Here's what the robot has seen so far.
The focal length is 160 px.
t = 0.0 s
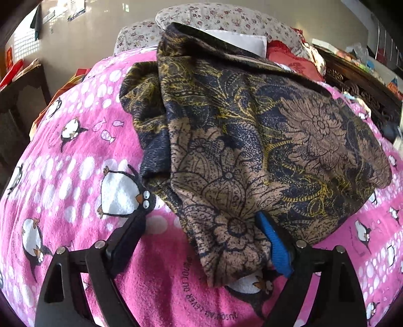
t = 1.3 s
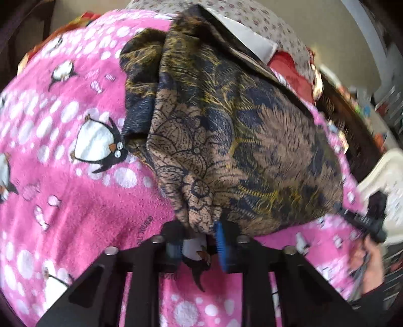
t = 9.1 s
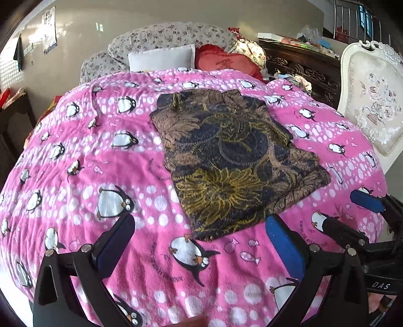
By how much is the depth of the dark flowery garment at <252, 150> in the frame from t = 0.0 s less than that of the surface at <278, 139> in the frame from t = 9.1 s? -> 4.1 inches.
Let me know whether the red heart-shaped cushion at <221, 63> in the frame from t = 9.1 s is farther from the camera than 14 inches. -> Yes.
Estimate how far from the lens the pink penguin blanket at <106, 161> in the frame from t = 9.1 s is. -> 9.1 inches.
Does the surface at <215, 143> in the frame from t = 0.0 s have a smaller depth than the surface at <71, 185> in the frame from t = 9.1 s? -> Yes.
